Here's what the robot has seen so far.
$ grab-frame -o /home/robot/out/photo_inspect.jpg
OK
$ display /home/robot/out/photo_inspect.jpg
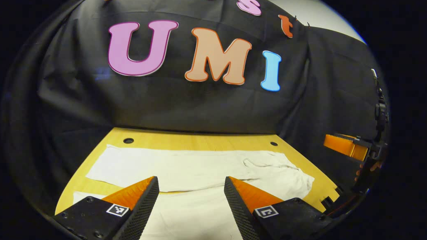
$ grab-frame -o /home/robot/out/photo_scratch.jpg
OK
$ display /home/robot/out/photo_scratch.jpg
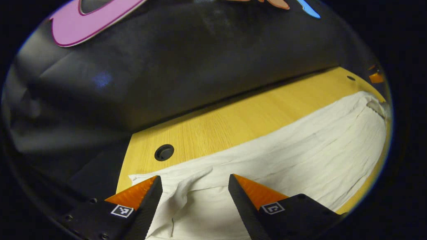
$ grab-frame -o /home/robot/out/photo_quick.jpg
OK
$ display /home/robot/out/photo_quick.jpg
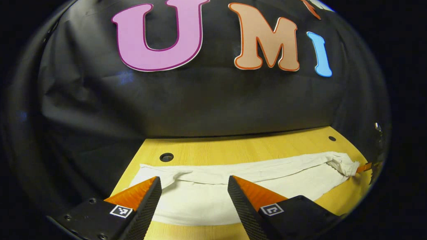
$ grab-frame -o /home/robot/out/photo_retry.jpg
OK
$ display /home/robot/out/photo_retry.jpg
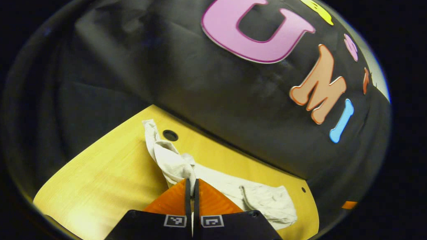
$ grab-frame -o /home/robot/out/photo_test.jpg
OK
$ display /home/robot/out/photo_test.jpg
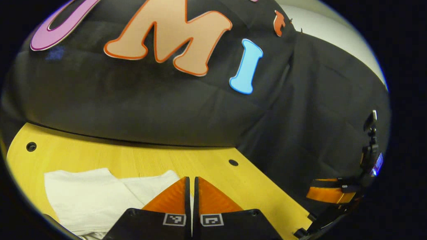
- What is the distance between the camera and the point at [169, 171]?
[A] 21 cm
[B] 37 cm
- [B] 37 cm
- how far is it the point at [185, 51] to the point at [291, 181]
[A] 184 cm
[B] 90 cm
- [B] 90 cm
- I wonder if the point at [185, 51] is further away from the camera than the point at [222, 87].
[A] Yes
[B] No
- [B] No
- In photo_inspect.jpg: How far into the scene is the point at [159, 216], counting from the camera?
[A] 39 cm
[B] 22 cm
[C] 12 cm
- [B] 22 cm
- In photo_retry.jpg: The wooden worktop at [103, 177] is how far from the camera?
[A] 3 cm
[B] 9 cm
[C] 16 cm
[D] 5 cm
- [C] 16 cm
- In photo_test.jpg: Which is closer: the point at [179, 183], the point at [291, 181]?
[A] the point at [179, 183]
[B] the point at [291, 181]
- [A] the point at [179, 183]
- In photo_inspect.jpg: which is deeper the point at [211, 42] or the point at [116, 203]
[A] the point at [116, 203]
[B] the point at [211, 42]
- [B] the point at [211, 42]
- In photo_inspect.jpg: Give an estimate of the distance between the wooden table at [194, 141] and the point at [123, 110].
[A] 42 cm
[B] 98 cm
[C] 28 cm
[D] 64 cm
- [A] 42 cm
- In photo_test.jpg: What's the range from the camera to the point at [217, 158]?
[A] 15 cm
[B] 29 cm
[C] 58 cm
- [C] 58 cm
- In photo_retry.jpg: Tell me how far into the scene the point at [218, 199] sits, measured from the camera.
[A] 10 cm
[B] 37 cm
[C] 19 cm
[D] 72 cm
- [A] 10 cm
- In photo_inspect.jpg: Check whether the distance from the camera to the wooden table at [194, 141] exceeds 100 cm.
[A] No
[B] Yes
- [A] No
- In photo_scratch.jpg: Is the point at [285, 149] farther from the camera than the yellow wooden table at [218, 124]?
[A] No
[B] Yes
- [A] No
